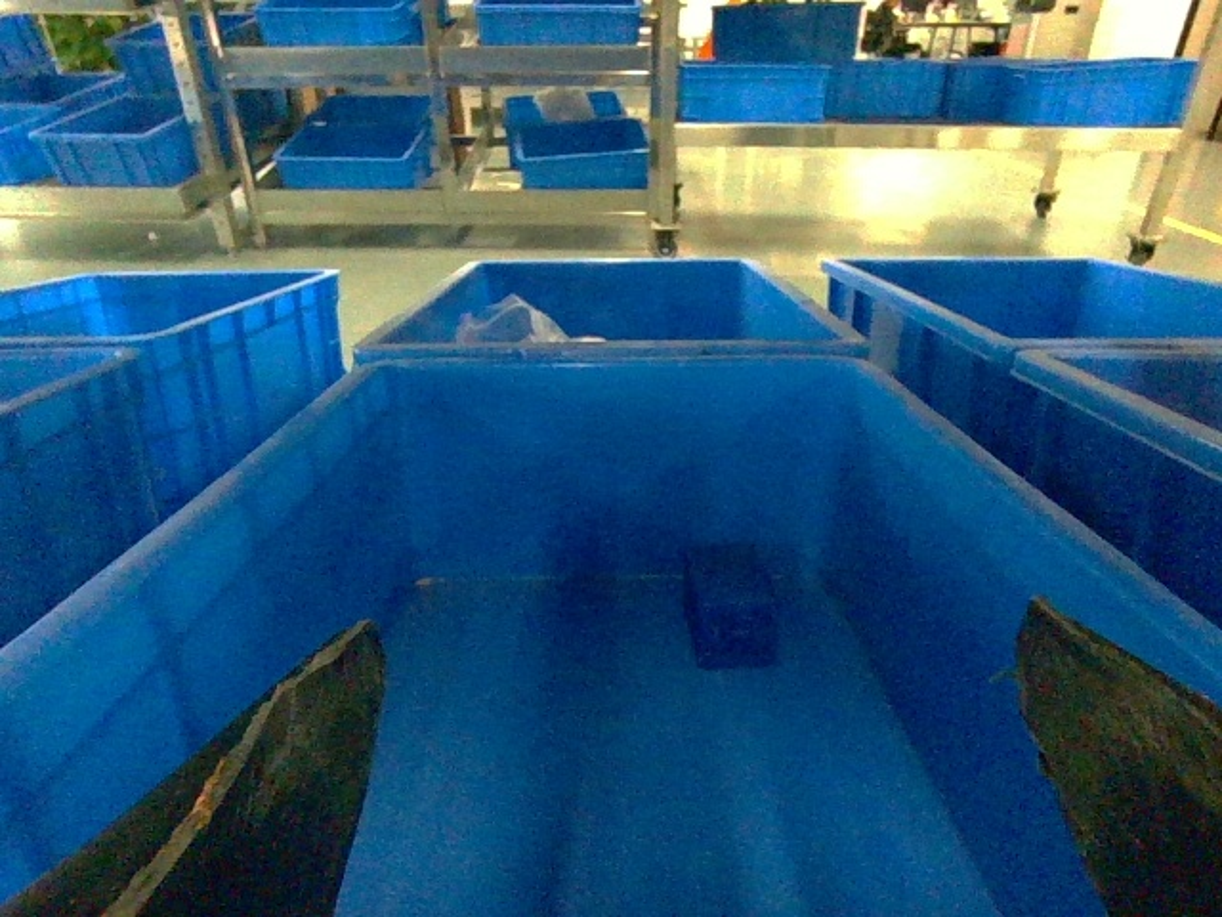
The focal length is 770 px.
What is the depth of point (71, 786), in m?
0.20
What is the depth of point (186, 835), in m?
0.07
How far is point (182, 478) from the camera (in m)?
0.60
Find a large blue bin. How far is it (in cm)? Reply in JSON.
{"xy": [722, 295], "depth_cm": 93.2}
